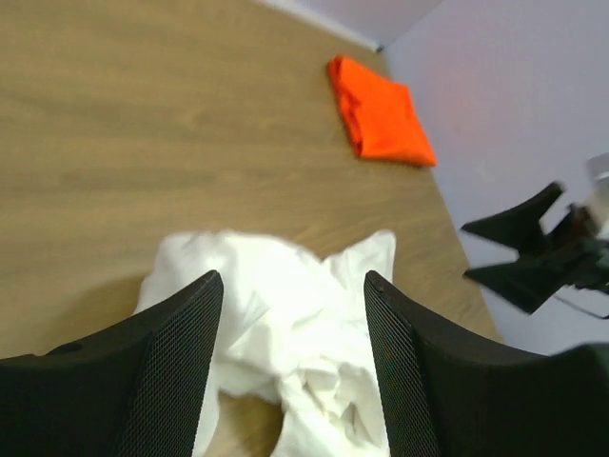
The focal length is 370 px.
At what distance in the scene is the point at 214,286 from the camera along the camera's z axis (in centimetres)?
13.7

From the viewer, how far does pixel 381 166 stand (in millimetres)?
666

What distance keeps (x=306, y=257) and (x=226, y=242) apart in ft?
0.39

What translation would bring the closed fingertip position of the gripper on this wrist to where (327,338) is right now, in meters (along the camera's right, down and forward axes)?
(0.026, 0.079, 0.196)

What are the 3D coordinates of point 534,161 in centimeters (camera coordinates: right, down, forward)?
(43.4, -13.7, 70.5)

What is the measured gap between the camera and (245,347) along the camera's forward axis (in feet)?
0.89

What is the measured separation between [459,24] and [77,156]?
0.78m

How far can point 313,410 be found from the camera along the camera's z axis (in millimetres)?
322

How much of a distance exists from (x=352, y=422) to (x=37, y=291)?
30.1 centimetres

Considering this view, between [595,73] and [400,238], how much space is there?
1.442 ft

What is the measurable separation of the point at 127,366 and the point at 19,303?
0.809 feet

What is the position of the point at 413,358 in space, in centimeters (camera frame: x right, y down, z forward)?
(2.3, 2.8, 8.2)

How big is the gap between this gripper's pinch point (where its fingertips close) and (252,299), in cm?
11.5

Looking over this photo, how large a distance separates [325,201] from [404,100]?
38.6cm

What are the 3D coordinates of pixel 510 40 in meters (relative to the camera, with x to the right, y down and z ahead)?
(0.393, -0.371, 0.710)

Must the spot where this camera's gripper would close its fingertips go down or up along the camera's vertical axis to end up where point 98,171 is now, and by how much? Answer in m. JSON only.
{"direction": "up", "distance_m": 0.072}

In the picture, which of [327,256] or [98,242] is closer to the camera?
[98,242]

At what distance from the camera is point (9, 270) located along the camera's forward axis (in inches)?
10.13

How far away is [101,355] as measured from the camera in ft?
0.23

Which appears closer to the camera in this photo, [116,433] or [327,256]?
[116,433]

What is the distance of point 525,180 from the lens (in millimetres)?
721

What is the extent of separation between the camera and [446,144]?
0.81 metres

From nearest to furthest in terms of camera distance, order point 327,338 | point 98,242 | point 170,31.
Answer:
point 98,242 < point 327,338 < point 170,31

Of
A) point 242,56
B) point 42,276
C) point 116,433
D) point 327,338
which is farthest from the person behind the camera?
point 242,56

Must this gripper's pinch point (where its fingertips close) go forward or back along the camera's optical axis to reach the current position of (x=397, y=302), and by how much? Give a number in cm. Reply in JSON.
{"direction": "back", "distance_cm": 4.1}

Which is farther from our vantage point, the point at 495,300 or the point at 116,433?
the point at 495,300

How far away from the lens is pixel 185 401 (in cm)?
10.5
